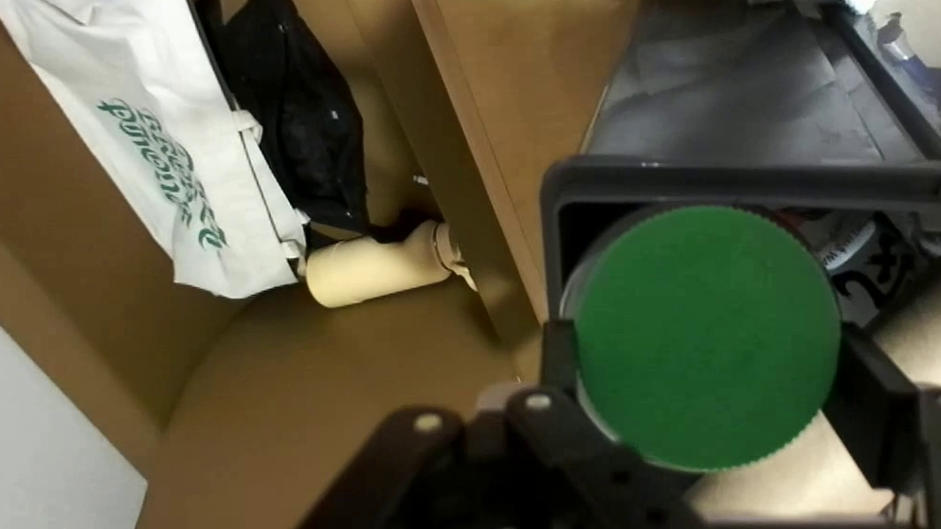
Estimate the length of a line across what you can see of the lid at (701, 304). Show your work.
Actual size: about 6.0 cm
Edges: (701, 205), (701, 473)
Size in pixels = 473 - 205 = 268 px
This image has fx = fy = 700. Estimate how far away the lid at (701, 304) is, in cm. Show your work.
Distance = focal length * actual size / size in pixels = 700 * 6.0 / 268 = 15.7 cm
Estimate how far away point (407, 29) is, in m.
0.579
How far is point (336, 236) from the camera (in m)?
1.054
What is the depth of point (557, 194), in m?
0.200
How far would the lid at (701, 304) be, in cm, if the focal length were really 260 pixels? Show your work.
Distance = focal length * actual size / size in pixels = 260 * 6.0 / 268 = 5.8 cm
